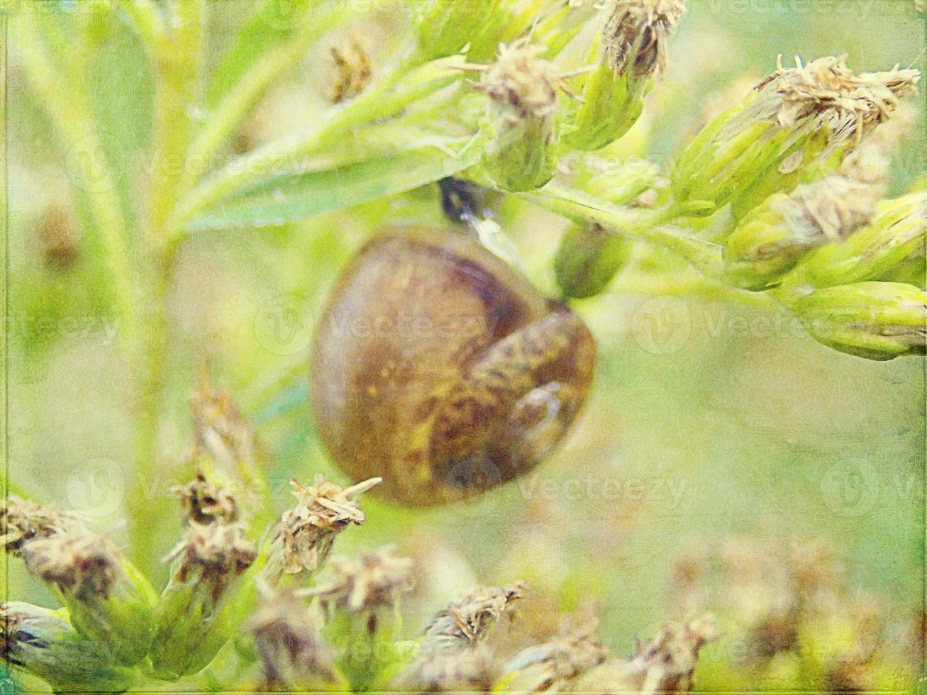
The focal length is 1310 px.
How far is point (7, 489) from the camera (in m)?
0.05
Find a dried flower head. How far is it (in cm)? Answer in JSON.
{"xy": [830, 98], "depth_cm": 4.8}
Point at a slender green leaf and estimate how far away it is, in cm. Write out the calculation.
Position in the image: (332, 188)
Endpoints: (188, 227), (480, 152)
Span in the image = sqrt((480 - 188)^2 + (227 - 152)^2) = 301 px
Physical span: about 1.2 cm
Depth = focal length * physical span / span in the image = 1310 * 1.2 / 301 = 5.2 cm
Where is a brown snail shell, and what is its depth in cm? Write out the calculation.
Position in the image: (442, 369)
Endpoints: (320, 330), (576, 410)
Span in the image = sqrt((576 - 320)^2 + (410 - 330)^2) = 268 px
Physical span: about 1.1 cm
Depth = focal length * physical span / span in the image = 1310 * 1.1 / 268 = 5.4 cm
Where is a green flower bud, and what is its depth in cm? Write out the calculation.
Position in the image: (786, 133)
Endpoints: (673, 193), (916, 70)
Span in the image = sqrt((916 - 673)^2 + (193 - 70)^2) = 272 px
Physical span: about 1.0 cm
Depth = focal length * physical span / span in the image = 1310 * 1.0 / 272 = 4.8 cm
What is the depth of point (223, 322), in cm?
5.5
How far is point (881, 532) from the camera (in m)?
0.06
